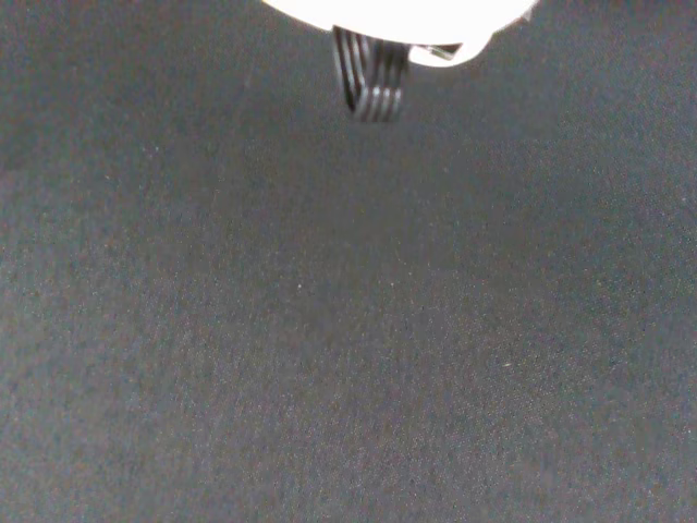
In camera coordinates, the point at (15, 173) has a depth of 220 mm.
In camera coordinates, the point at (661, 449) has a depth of 209 mm.
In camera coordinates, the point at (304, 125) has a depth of 212 mm.
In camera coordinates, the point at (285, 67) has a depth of 212 mm.
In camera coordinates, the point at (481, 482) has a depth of 213 mm.
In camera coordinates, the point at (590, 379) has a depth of 209 mm.
